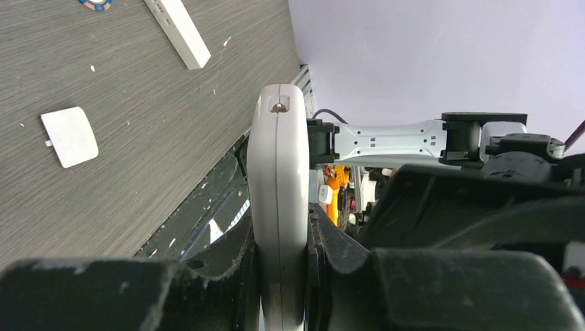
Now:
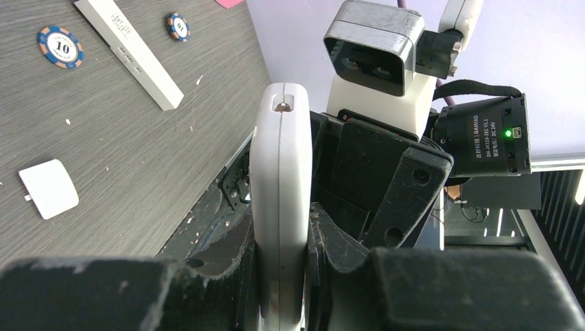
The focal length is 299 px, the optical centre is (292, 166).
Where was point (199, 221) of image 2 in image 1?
[213, 188]
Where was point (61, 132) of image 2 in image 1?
[85, 79]
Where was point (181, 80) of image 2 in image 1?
[209, 39]
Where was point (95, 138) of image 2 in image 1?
[118, 89]
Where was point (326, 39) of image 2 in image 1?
moved
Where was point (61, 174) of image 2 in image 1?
[83, 123]
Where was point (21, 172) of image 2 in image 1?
[43, 115]
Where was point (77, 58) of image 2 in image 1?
[106, 1]
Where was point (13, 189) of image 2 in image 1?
[34, 133]
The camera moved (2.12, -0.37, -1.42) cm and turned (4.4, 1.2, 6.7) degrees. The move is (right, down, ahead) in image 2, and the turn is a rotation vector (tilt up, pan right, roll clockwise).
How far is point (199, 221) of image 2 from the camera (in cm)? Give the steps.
In image 1: (213, 188)
Lens distortion: small
Corrected for the turn = (213, 188) rotated by (-4.4, -1.2, -6.7) degrees = (210, 221)
Parallax in x = 210 - 199 = 11 px
Pixels from centre = 210 - 292 = -82 px
Depth = (focal length * move right - pixels from centre * move ahead) / parallax = (299 * 2.12 - (-82) * (-1.42)) / 11 = (633.88 - 116.44) / 11 = 517.44 / 11 = 47.0 cm
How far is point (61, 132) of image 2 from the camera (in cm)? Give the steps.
In image 1: (85, 79)
Lens distortion: small
Corrected for the turn = (85, 79) rotated by (-4.4, -1.2, -6.7) degrees = (72, 127)
Parallax in x = 72 - 61 = 11 px
Pixels from centre = 72 - 292 = -220 px
Depth = (focal length * move right - pixels from centre * move ahead) / parallax = (299 * 2.12 - (-220) * (-1.42)) / 11 = (633.88 - 312.4) / 11 = 321.48 / 11 = 29.2 cm
